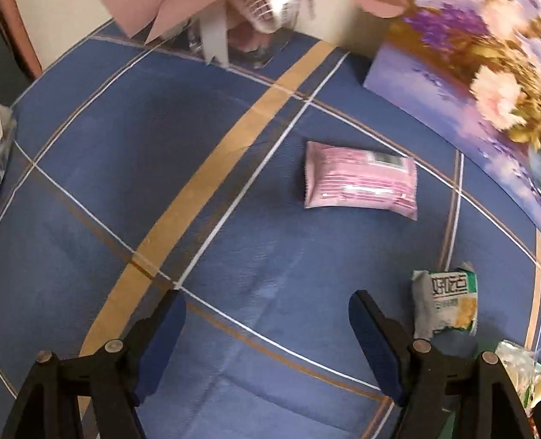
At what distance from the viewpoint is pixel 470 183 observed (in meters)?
0.249

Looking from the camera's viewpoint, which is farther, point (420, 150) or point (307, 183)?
point (420, 150)

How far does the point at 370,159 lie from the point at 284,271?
0.367 ft

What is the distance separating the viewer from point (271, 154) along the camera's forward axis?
0.753 feet

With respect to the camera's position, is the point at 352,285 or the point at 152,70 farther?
the point at 152,70

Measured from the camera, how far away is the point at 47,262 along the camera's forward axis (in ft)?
0.557

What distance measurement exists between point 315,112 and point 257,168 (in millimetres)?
95

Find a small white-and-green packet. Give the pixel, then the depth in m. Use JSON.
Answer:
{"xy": [446, 303], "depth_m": 0.166}

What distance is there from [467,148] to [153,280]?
376mm

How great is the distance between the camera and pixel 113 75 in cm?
26.0

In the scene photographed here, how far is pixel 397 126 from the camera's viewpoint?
26.3 centimetres

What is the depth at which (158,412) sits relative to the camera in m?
0.141

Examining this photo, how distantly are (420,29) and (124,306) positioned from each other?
384mm

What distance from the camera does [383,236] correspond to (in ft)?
0.692

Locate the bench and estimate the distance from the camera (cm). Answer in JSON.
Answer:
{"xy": [105, 171], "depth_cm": 20.8}

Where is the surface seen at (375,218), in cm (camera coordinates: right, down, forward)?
(9.2, -0.1, 21.6)

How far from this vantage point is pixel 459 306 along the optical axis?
6.53 inches

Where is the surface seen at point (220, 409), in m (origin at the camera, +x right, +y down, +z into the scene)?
(-0.035, 0.137, 0.149)

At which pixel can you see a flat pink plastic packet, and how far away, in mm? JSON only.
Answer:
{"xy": [361, 187], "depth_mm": 191}

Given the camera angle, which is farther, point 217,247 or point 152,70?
point 152,70
